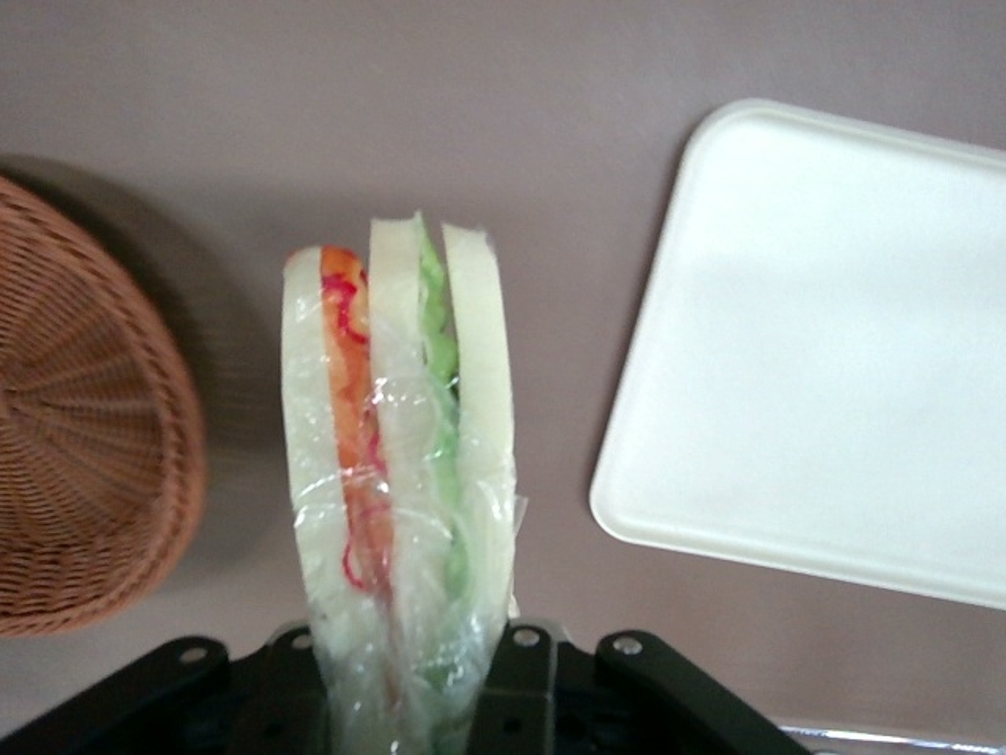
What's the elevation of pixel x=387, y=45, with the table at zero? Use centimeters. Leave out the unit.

0.0

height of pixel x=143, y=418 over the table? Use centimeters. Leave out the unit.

1.6

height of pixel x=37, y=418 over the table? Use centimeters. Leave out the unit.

1.7

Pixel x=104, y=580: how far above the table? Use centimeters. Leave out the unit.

4.3

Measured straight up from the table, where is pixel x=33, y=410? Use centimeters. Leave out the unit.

1.7

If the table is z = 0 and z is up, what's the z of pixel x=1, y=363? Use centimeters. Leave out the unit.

1.7

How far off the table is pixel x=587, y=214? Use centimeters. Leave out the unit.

0.0

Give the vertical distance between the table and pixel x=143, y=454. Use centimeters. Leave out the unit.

1.7

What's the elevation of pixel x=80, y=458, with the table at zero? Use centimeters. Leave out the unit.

1.8

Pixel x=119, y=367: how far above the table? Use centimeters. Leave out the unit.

1.6

